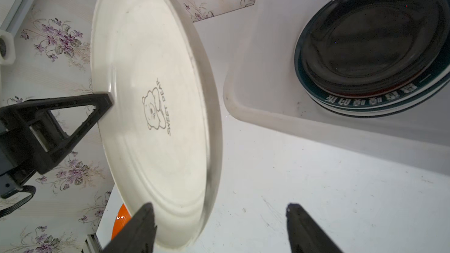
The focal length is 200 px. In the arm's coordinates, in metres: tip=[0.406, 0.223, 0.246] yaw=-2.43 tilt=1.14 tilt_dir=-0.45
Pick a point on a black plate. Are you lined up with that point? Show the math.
Black plate: at (374, 33)
Spot straight below the gripper: (343, 217)
Gap right in the picture ~ 0.100 m
Gap up in the picture ~ 0.185 m
Picture right, in the arm's axes = (cos(yaw), sin(yaw)) = (cos(-2.43), sin(-2.43)) = (-0.757, -0.653)
Picture up, in the arm's axes = (-sin(yaw), cos(yaw)) = (0.653, -0.757)
Move = gap right * picture right + gap up * picture up = 0.100 * (-0.757, -0.653) + 0.185 * (0.653, -0.757) = (0.045, -0.205) m
New position = tip + move = (0.406, 0.223) + (0.045, -0.205) = (0.451, 0.018) m
Distance to move = sqrt(0.045**2 + (-0.205)**2) = 0.210 m
Lined up (within 0.02 m)? 0.210 >= 0.02, so no
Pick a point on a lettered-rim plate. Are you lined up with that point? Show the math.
Lettered-rim plate: at (380, 99)
Spot straight below the gripper: (343, 217)
Gap right in the picture ~ 0.080 m
Gap up in the picture ~ 0.103 m
Picture right, in the arm's axes = (cos(yaw), sin(yaw)) = (cos(-2.43), sin(-2.43)) = (-0.757, -0.653)
Picture up, in the arm's axes = (-sin(yaw), cos(yaw)) = (0.653, -0.757)
Move = gap right * picture right + gap up * picture up = 0.080 * (-0.757, -0.653) + 0.103 * (0.653, -0.757) = (0.007, -0.130) m
New position = tip + move = (0.406, 0.223) + (0.007, -0.130) = (0.413, 0.093) m
Distance to move = sqrt(0.007**2 + (-0.130)**2) = 0.130 m
Lined up (within 0.02 m)? 0.130 >= 0.02, so no
